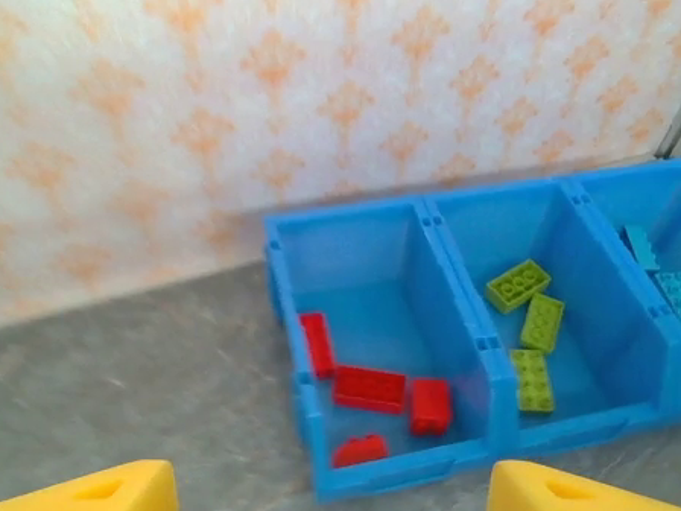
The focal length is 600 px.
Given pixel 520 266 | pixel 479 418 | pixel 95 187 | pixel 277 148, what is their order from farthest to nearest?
pixel 520 266 > pixel 277 148 > pixel 95 187 > pixel 479 418

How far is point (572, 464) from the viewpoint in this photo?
1.722ft

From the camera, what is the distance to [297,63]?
539mm

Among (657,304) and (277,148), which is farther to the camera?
(277,148)

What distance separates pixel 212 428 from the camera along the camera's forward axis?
53.1 centimetres

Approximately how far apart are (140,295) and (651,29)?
2.072 ft

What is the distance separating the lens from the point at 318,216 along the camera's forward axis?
0.551 m

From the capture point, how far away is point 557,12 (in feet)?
1.998

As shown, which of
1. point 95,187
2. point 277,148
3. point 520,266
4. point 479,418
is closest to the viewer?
point 479,418

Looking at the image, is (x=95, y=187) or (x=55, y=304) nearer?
(x=95, y=187)

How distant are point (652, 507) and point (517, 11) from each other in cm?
59.8

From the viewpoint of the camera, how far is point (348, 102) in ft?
1.947

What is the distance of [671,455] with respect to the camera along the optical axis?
53.5 cm

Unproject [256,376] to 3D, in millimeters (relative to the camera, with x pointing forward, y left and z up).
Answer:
(568, 81, -116)

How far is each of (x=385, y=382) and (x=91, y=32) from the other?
14.90 inches

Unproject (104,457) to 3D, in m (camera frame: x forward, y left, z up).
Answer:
(0.509, 0.206, -0.175)

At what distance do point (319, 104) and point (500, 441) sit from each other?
346 mm

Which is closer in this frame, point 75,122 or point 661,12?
point 75,122

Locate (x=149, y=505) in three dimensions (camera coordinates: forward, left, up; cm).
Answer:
(8.0, 2.6, -3.4)

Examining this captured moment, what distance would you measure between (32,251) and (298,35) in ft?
1.076

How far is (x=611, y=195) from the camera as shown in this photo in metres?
0.633

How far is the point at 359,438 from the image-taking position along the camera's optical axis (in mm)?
498

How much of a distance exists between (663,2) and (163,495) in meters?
0.744
